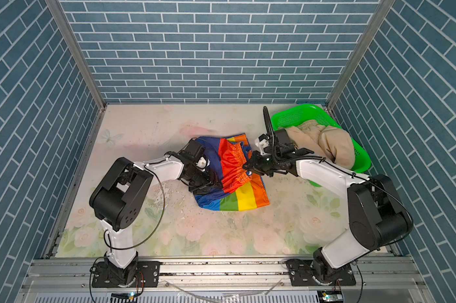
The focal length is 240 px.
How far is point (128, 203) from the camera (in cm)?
48.9
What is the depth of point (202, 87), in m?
1.202
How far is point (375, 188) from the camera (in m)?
0.511
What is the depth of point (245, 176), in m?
0.862
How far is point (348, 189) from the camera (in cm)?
48.1
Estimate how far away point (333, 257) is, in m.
0.640
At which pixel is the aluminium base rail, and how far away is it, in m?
(404, 274), 0.765 m
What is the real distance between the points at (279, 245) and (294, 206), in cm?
15.7
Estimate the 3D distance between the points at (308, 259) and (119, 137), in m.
0.892
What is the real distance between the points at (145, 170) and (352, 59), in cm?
101.6
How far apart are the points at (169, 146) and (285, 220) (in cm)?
56.2
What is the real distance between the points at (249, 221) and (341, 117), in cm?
72.5
